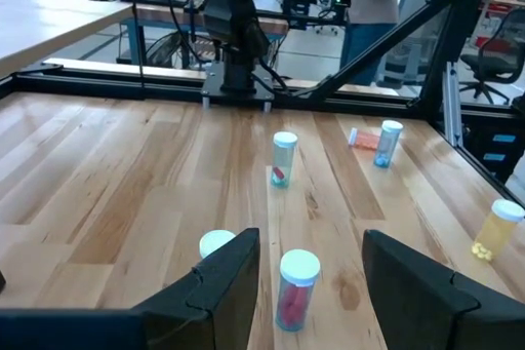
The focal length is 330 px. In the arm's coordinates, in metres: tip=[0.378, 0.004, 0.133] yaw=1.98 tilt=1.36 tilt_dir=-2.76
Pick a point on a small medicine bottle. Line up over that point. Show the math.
Small medicine bottle: pixel (507, 215)
Spot straight below the gripper: below the image
Gap right in the image: about 0.201 m
Gap up in the image: about 0.159 m
Image right, in the arm's axes = (cos(yaw), sin(yaw)) = (cos(1.98), sin(1.98)) = (-0.398, 0.917)
Image up, in the arm's axes = (-sin(yaw), cos(yaw)) = (-0.917, -0.398)
Move = gap right * image right + gap up * image up = 0.201 * (-0.398, 0.917) + 0.159 * (-0.917, -0.398) = (-0.226, 0.121) m
Target = tip + move = (0.378, 0.004) + (-0.226, 0.121) = (0.152, 0.125) m
Distance to move = sqrt((-0.226)^2 + 0.121^2) = 0.256 m
Lined up to begin with (within 0.02 m)? 0.256 >= 0.02, so no
